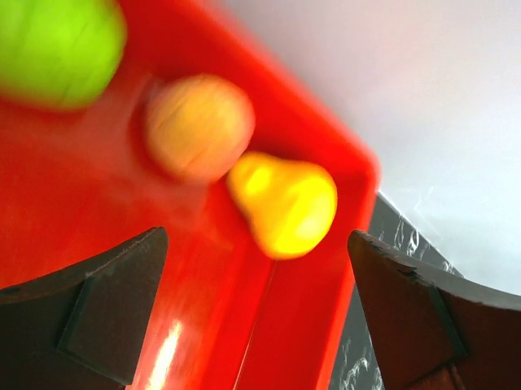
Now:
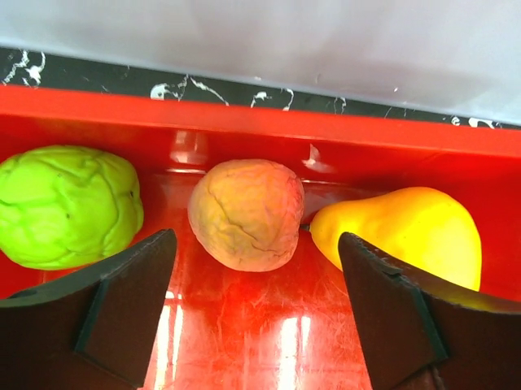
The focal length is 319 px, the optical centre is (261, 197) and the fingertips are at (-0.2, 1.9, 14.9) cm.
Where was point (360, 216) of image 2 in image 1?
[273, 168]
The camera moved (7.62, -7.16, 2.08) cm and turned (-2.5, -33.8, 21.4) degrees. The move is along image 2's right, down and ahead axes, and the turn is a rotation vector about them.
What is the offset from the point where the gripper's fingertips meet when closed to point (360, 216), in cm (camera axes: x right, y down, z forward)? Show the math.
Same point in image 1: (273, 168)
Lens distortion: small
Corrected for the turn = (273, 168) rotated by (2.5, 33.8, -21.4) degrees = (468, 102)
Disparity in y = 102 - 216 = -114 px
Pixels from centre = 102 - 197 = -95 px
Depth = (focal length * move down - pixels from centre * move ahead) / disparity = (319 * (-7.16) - (-95) * 2.08) / (-114) = (-2284.04 - (-197.6)) / (-114) = -2086.44 / (-114) = 18.3 cm
Right of the camera = (x - centre x) * depth / focal length = (360 - 261) * 18.3 / 319 = 5.7 cm
Down from the camera = (y - centre y) * depth / focal length = (216 - 197) * 18.3 / 319 = 1.1 cm
From the fingertips = (right, down, depth) - fingertips = (5.7, 1.1, 18.3) - (-0.2, 1.9, 14.9) = (5.9, -0.8, 3.4) cm
Is that point where the fingertips would close? no
